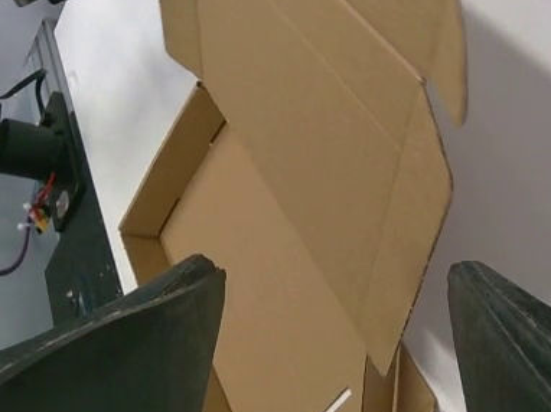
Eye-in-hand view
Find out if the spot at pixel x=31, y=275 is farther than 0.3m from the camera yes
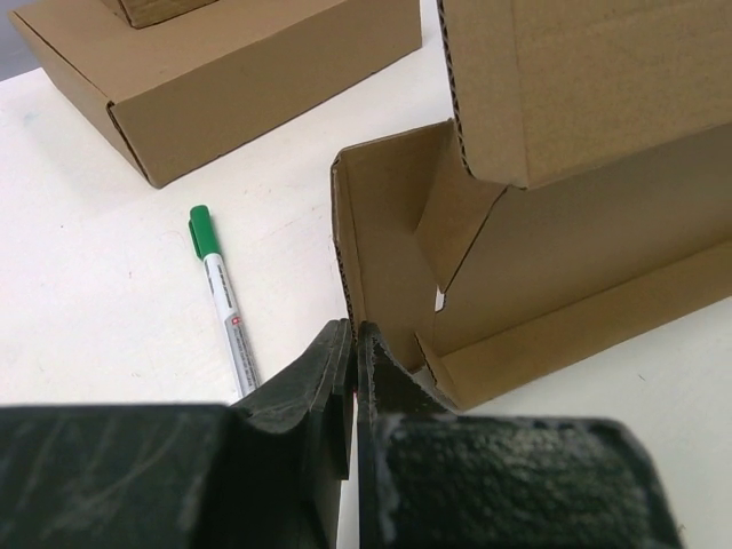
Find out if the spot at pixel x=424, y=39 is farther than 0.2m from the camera yes
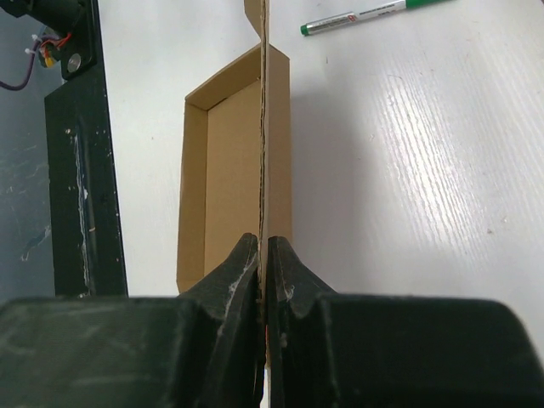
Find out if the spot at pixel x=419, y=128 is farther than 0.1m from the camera yes
